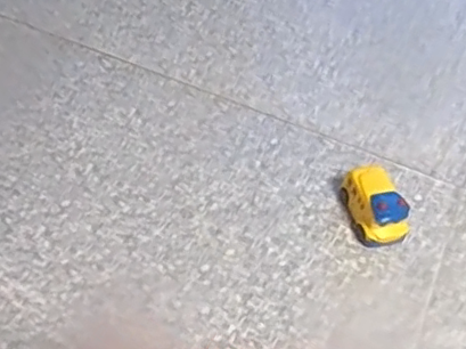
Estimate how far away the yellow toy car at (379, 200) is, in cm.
76.6
